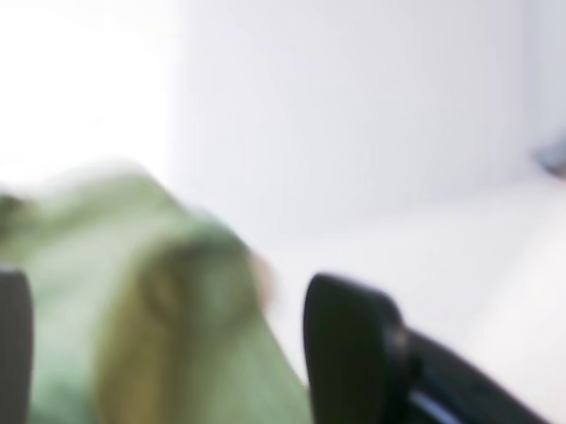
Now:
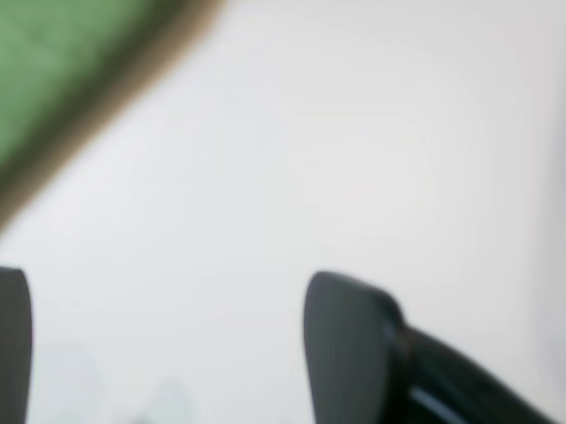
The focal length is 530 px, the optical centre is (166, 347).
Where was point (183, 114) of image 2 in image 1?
out of view
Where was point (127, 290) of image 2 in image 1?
out of view
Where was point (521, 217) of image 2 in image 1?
out of view
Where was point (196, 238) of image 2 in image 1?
out of view
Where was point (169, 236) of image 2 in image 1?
out of view
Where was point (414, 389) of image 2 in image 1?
on the gripper
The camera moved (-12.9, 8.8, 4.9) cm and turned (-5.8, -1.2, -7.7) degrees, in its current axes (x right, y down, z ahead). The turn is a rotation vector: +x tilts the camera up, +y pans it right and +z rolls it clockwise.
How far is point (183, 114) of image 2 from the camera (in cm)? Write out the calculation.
In image 1: out of view, so can't triangulate
Estimated depth ≈ 16.3 cm
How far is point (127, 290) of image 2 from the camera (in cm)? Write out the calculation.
In image 1: out of view, so can't triangulate
Estimated depth ≈ 16.0 cm
